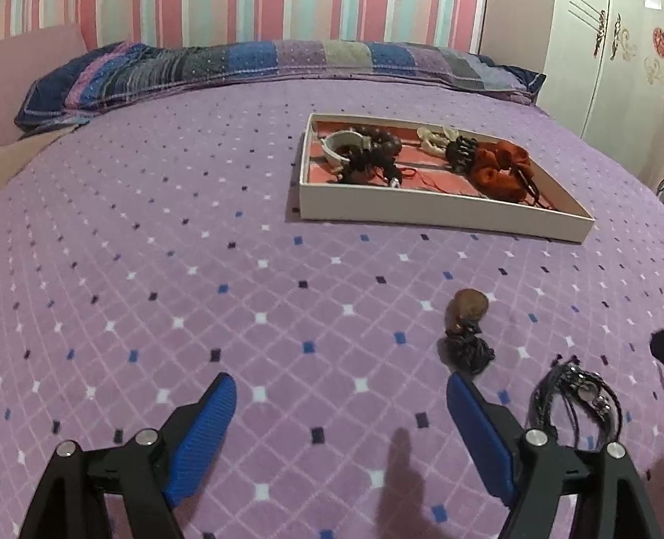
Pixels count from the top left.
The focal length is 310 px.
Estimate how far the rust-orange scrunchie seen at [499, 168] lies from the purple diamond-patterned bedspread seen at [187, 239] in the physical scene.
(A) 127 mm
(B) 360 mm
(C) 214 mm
B
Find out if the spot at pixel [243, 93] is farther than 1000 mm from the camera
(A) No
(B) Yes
A
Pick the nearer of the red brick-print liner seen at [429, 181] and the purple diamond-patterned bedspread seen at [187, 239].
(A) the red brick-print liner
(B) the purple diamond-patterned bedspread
B
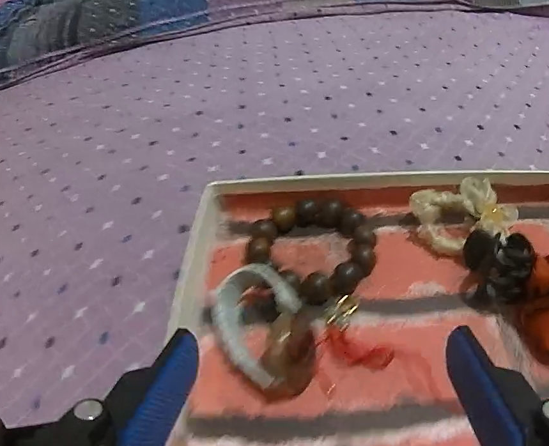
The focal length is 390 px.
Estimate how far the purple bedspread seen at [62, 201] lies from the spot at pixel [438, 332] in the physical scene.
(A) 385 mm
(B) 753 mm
A
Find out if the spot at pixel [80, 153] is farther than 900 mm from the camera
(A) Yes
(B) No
B
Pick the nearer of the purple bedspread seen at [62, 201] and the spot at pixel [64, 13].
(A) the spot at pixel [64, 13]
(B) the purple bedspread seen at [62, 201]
B
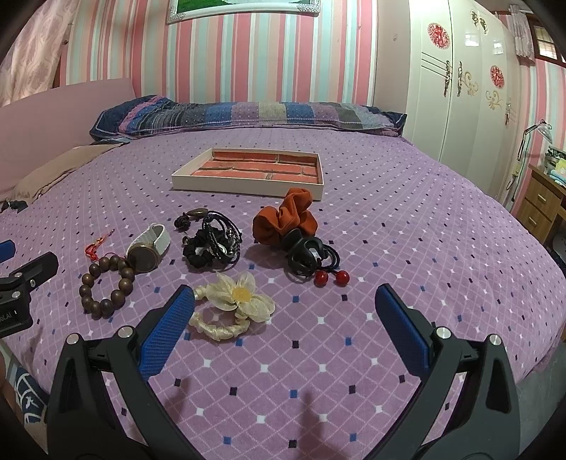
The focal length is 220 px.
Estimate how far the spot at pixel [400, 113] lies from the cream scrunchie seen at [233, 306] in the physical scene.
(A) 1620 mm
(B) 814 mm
A
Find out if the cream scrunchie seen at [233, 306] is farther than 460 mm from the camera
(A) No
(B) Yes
A
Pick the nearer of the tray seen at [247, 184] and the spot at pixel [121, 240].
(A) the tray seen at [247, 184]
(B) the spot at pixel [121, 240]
B
